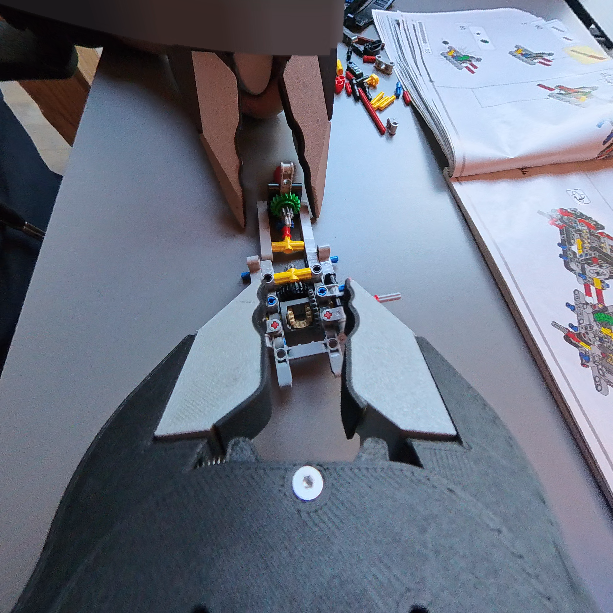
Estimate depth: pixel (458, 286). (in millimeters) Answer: approx. 193 millimeters
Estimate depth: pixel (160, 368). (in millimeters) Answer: approx. 79 millimeters
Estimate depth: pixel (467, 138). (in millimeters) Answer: approx. 225 millimeters
